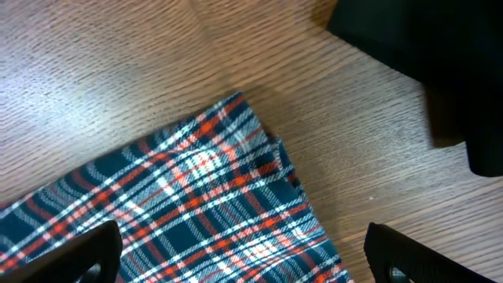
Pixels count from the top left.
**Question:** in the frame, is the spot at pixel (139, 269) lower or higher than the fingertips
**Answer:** lower

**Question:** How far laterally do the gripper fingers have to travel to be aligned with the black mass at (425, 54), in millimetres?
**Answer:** right 90 mm

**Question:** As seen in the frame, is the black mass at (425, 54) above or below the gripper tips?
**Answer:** above

